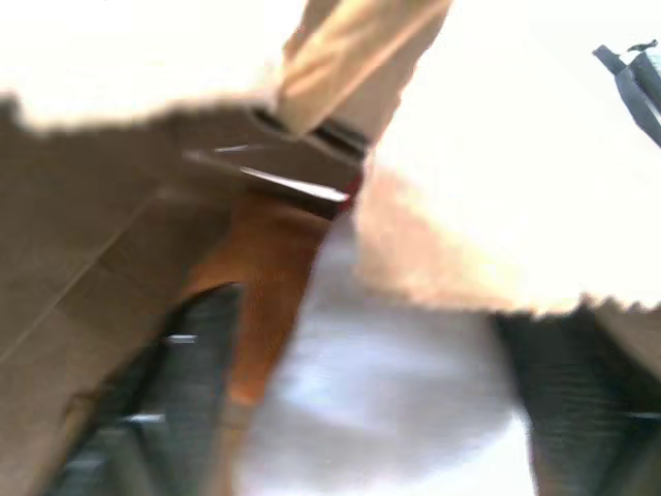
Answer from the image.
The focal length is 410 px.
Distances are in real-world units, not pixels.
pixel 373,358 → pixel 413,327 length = 1.1 centimetres
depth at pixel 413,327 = 8.8 centimetres
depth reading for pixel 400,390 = 8.8 centimetres
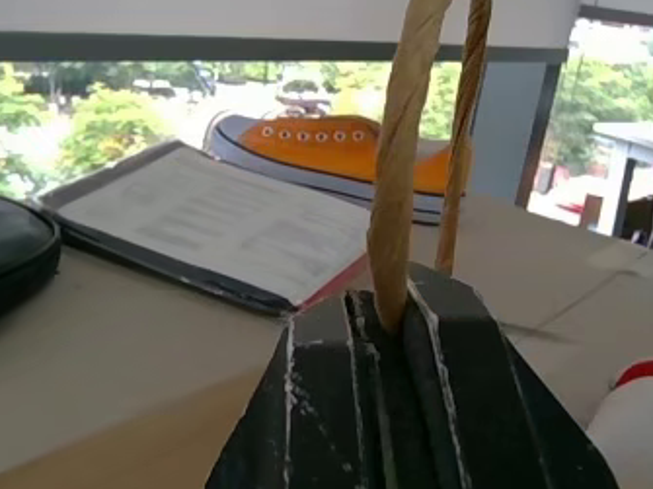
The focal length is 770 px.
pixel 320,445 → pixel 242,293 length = 44.0 centimetres
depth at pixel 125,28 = 82.9 centimetres
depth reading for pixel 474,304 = 7.9 centimetres
